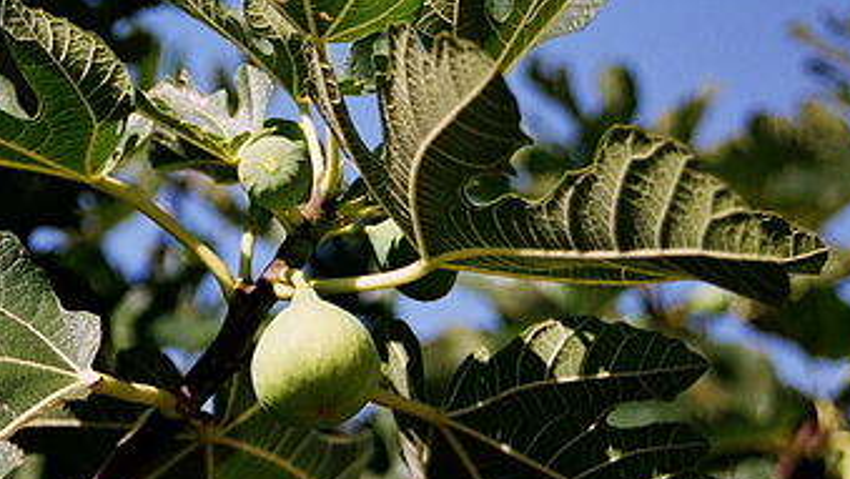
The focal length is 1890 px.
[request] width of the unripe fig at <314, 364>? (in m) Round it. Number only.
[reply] 0.04
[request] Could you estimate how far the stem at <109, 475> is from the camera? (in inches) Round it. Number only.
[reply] 26
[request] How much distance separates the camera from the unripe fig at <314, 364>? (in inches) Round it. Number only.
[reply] 22
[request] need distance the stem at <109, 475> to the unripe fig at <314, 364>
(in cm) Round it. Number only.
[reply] 12
